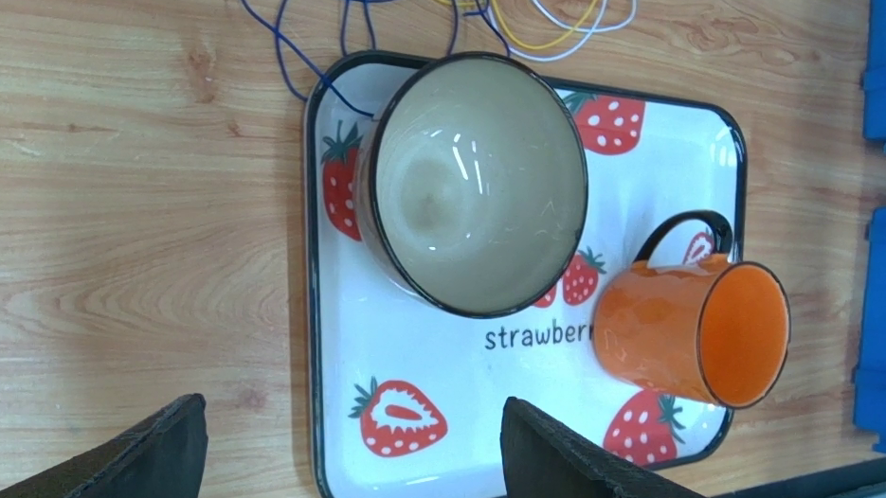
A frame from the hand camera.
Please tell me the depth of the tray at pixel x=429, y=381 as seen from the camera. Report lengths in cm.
37.6 cm

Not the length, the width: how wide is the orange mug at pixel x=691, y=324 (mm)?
115 mm

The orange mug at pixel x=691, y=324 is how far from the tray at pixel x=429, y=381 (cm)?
15.5 cm

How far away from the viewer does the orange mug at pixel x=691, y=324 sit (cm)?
35.6 cm

